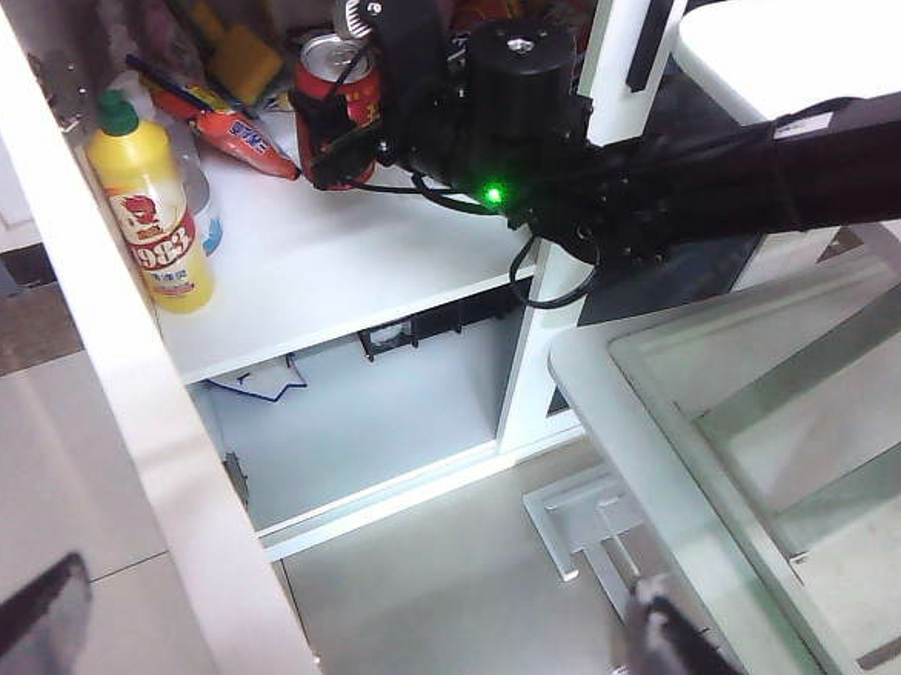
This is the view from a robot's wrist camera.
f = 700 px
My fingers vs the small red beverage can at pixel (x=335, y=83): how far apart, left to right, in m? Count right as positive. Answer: -0.05
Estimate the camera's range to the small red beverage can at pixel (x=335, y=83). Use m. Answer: 0.49
